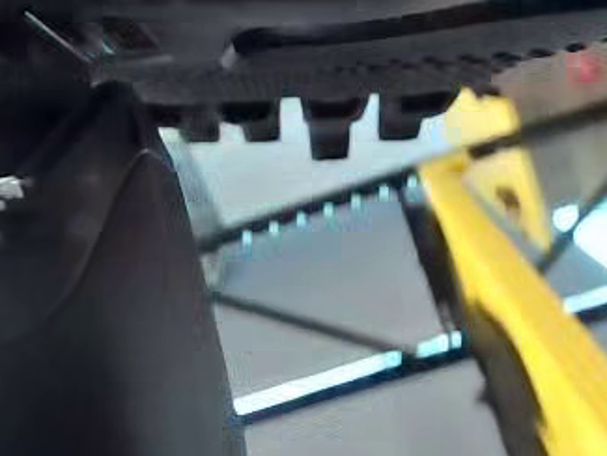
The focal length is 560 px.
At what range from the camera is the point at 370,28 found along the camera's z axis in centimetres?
7.2

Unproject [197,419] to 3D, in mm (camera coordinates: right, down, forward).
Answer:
(-16, 28, 83)

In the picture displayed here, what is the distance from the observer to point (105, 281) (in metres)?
0.068

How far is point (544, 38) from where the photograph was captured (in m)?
0.075

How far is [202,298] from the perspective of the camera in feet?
0.303

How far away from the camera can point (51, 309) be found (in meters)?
0.062

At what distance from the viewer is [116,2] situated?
61 millimetres

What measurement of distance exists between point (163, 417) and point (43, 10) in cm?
5.4

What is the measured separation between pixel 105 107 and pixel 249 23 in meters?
0.022

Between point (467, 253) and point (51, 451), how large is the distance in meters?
0.672

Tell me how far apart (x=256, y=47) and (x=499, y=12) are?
30mm

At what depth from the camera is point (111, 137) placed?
0.230 ft

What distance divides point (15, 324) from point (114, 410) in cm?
1.7

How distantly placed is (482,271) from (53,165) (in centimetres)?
64.1

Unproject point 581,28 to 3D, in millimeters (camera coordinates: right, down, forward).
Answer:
(34, -25, 73)

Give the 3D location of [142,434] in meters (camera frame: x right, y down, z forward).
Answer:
(-0.020, 0.026, 0.072)

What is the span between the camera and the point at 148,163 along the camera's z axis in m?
0.077

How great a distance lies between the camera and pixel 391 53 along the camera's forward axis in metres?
0.076
